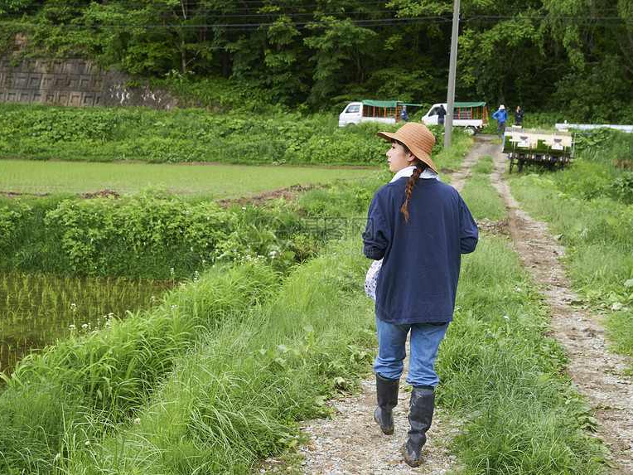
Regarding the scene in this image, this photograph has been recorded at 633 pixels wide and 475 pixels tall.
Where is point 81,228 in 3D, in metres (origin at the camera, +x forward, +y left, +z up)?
(11.45, 4.27, 0.17)

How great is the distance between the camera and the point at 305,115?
1459 inches

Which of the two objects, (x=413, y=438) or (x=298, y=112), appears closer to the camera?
(x=413, y=438)

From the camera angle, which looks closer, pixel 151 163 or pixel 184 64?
pixel 151 163

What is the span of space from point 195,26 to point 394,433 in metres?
37.3

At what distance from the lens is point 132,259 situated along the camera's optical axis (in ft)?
36.8

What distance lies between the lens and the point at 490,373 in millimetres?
4508

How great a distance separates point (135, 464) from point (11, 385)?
218cm

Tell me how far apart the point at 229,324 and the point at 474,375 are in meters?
2.47

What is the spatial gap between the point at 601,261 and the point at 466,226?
546 cm

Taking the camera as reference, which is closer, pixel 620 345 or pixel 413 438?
pixel 413 438

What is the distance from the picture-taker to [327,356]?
5.16m

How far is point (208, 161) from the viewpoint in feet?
87.8

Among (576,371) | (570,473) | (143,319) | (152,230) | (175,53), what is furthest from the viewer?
(175,53)

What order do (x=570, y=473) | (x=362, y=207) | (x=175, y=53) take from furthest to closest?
1. (x=175, y=53)
2. (x=362, y=207)
3. (x=570, y=473)

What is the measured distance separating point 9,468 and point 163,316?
2.53 metres

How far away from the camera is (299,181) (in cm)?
1870

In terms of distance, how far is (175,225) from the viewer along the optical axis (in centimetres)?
1113

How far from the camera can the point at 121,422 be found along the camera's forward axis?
4.78 meters

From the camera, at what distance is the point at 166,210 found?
11350 mm

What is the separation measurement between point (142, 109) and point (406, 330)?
3012 cm

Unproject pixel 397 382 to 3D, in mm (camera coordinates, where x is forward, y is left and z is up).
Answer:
(3942, -503, -904)

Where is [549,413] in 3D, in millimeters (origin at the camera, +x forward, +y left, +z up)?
(3939, -1449, -1092)
